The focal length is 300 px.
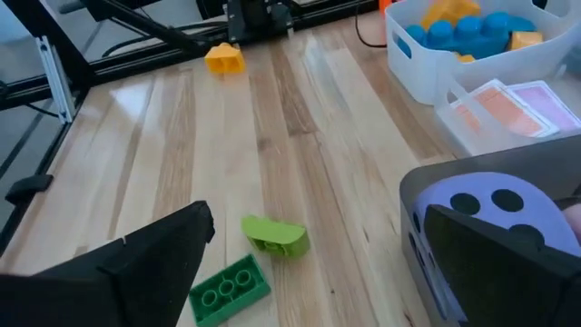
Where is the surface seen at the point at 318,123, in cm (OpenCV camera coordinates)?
(3.7, -5.5, 39.4)

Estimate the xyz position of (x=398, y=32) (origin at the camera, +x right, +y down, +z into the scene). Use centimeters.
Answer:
(13.4, -16.7, 36.8)

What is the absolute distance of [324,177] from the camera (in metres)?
0.33

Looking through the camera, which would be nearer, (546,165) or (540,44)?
(546,165)

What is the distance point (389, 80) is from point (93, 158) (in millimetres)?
450

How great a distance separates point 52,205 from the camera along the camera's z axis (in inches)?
15.16

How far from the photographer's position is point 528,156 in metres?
0.22

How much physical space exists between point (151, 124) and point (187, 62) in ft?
0.59

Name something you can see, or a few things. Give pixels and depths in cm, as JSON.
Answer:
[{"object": "purple die", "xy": [495, 213], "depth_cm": 18.5}]

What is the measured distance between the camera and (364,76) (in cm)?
44.2

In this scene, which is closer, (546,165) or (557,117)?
(546,165)

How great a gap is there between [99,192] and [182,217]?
0.37 metres

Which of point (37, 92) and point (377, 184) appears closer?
point (377, 184)

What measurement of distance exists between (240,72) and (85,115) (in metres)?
0.28

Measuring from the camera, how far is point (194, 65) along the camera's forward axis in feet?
1.84

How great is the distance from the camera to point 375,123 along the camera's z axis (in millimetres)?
374

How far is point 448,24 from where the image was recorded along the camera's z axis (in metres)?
0.38

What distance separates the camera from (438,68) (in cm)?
31.8
